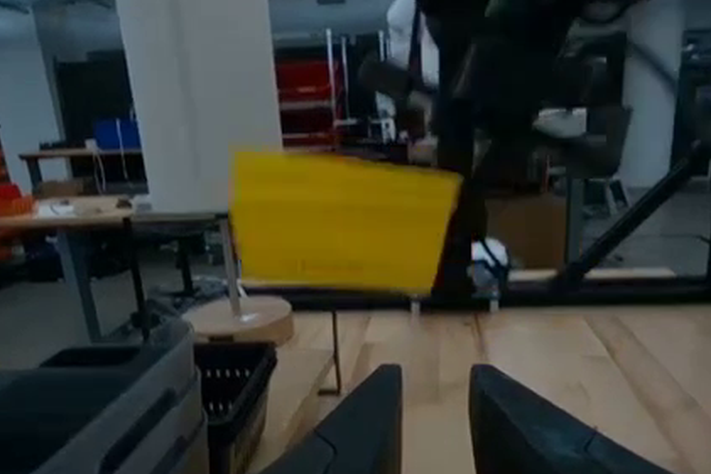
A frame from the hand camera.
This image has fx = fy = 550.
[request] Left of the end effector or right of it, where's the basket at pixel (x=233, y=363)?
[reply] Left, that's it.
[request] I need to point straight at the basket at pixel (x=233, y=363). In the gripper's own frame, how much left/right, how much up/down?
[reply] The gripper should go 12.6 cm left and 12.2 cm down.
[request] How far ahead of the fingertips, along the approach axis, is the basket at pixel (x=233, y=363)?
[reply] I'd say 25.5 cm.
